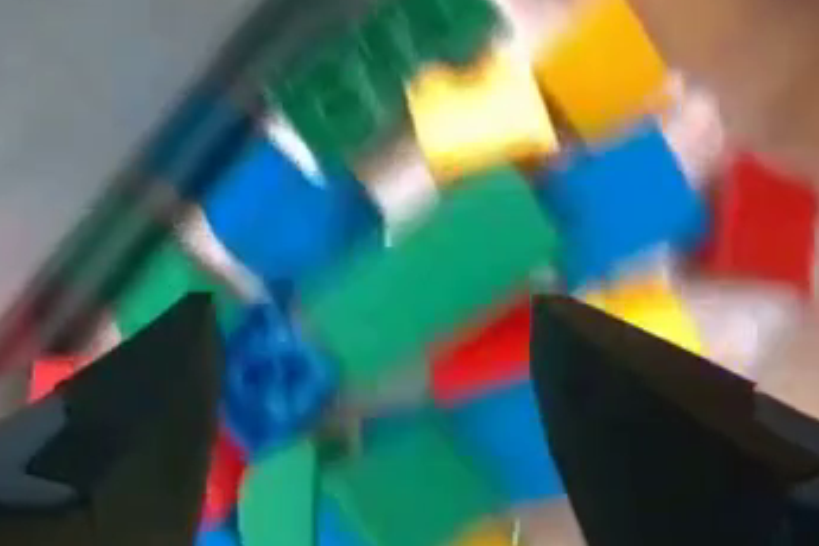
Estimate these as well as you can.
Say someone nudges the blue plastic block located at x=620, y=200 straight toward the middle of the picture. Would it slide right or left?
Left
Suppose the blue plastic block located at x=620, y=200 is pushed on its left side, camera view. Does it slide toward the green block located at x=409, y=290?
No
